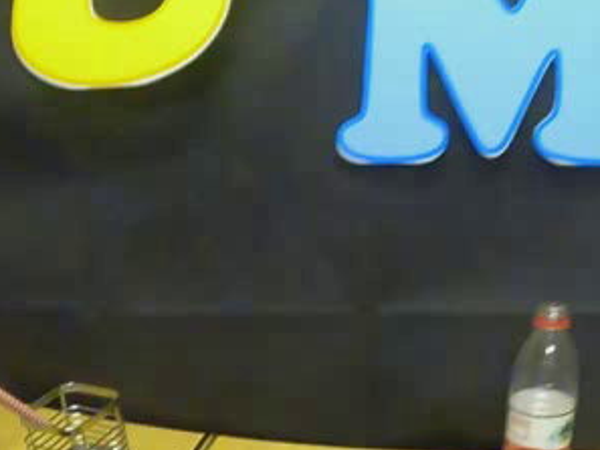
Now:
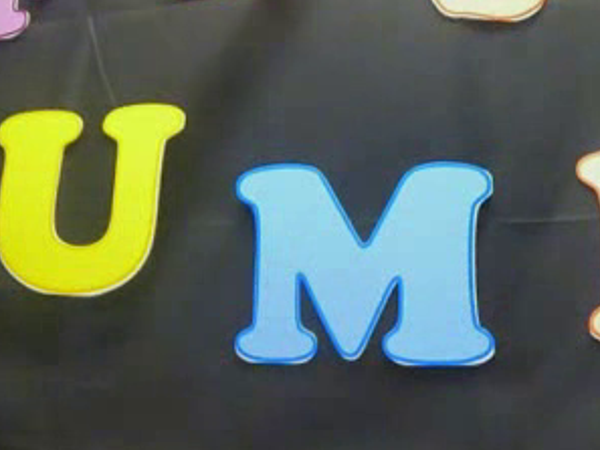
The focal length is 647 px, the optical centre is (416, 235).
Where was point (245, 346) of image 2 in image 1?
[351, 141]
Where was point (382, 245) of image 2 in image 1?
[535, 11]
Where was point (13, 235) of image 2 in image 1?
[34, 20]
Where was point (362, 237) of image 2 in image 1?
[509, 1]
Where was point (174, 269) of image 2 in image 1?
[255, 48]
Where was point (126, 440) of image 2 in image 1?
[184, 282]
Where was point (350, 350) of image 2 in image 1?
[492, 144]
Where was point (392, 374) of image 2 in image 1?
[544, 178]
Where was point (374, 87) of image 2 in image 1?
out of view
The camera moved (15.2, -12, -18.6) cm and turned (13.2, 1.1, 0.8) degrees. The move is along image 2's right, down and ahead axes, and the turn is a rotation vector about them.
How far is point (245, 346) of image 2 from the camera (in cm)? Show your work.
Same point in image 1: (351, 141)
Lens distortion: too large to triangulate
Depth by eye ≈ 82.5 cm
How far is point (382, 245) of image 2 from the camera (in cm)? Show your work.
Same point in image 1: (535, 11)
Lens distortion: too large to triangulate
Depth by eye ≈ 83.9 cm
